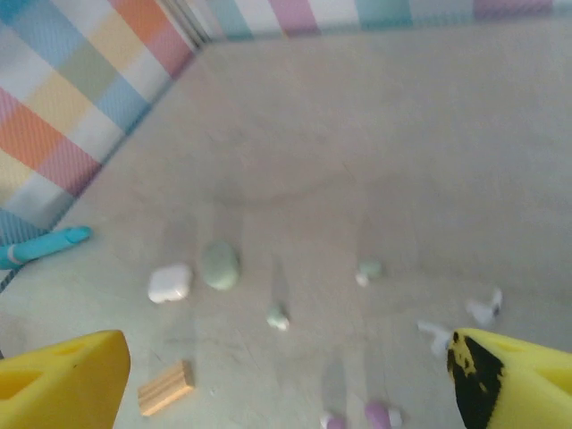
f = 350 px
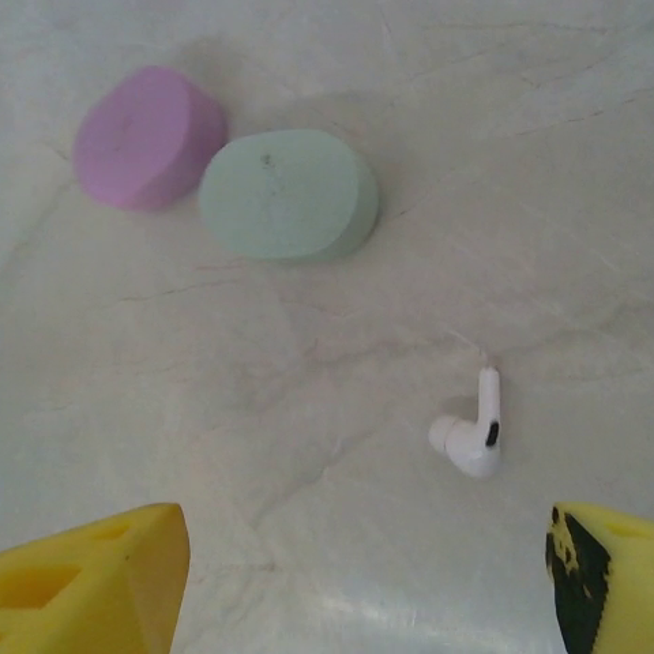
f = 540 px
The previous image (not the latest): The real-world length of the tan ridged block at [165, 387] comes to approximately 6 centimetres.
